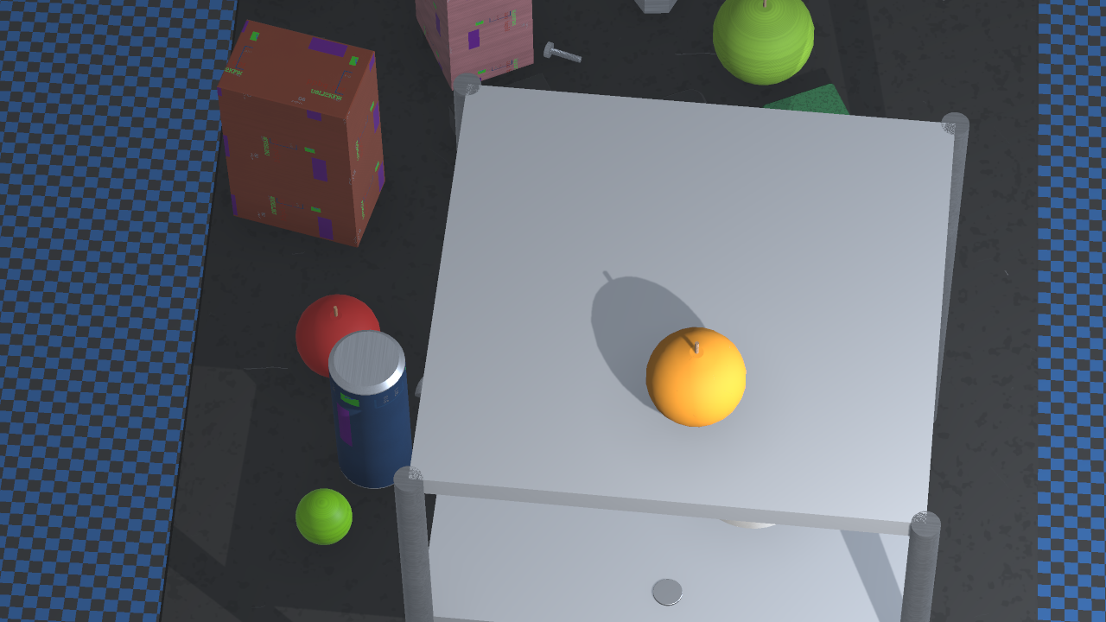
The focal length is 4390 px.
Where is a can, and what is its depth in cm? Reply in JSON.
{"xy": [370, 408], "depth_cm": 302.1}
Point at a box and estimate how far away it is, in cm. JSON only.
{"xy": [301, 132], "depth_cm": 312.5}
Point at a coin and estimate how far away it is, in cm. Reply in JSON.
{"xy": [667, 592], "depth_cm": 284.9}
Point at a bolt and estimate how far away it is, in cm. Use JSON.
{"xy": [559, 53], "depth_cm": 331.5}
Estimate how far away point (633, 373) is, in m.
2.741
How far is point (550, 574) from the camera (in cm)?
286.0
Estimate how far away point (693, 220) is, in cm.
280.4
